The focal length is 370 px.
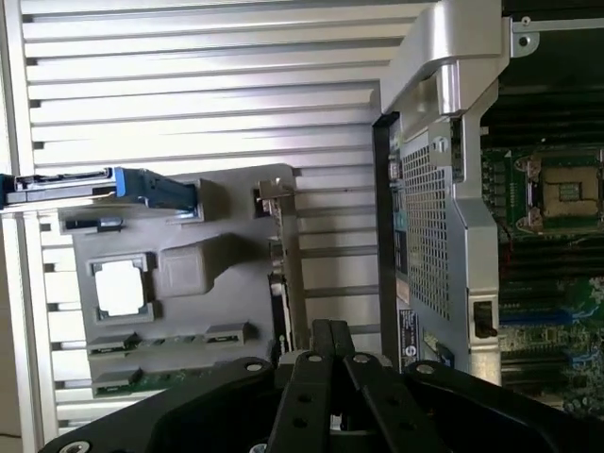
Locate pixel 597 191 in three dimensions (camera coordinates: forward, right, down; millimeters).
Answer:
(343, 277, -37)

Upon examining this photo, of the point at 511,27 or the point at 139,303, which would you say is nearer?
the point at 511,27

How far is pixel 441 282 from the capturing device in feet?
0.78

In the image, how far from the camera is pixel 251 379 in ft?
0.32

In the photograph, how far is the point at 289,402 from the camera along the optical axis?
0.08 meters

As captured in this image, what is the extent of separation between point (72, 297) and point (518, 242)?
0.44 meters

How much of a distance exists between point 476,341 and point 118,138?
1.161 feet

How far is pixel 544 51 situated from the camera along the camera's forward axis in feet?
0.76

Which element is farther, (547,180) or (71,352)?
(71,352)

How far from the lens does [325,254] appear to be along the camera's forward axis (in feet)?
1.21

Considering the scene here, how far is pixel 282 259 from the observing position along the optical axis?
0.29m

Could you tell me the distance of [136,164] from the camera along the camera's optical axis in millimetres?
364

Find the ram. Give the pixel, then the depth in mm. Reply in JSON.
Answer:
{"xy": [161, 378], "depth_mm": 355}

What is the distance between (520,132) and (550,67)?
0.07m

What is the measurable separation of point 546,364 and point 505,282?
0.09 m

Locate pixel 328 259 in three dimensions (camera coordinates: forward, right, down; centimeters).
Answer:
(36.9, 2.7, 2.8)

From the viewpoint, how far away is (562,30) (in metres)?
0.19

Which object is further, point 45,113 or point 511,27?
point 45,113
